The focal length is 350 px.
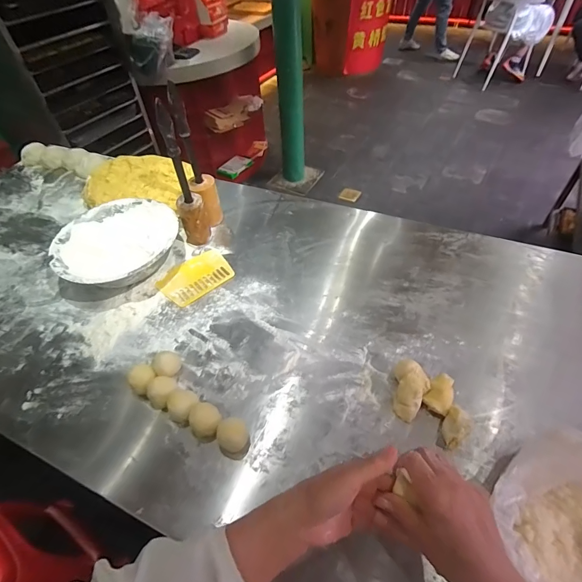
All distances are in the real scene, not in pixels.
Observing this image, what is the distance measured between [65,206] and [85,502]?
0.929 m

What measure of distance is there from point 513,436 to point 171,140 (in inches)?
30.74

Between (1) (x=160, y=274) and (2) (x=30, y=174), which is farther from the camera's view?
(2) (x=30, y=174)

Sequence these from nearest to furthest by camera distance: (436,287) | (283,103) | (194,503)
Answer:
1. (194,503)
2. (436,287)
3. (283,103)

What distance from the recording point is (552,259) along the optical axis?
2.604 feet

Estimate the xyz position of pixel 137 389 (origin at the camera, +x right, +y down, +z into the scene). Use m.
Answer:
(-0.261, 0.167, 0.592)

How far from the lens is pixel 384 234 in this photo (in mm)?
853

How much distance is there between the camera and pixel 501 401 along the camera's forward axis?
595 mm

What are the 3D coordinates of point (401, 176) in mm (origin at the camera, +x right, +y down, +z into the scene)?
(747, -783, 2389)

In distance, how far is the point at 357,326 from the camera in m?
0.698

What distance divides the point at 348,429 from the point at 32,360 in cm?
61.6

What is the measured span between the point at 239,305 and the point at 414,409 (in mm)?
385

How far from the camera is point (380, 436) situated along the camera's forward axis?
566mm

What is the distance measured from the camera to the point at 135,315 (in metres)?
0.730

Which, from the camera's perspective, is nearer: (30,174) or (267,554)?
(267,554)

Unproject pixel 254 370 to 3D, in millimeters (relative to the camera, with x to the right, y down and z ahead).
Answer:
(-68, 144, 641)

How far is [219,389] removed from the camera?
62.2 centimetres

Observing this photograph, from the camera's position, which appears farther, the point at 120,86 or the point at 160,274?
the point at 120,86

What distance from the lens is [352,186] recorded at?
2.325m

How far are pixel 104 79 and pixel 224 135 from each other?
705mm

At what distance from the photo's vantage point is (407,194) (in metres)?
2.256

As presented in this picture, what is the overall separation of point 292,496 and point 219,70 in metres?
2.180

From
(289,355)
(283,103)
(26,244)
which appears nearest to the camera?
(289,355)
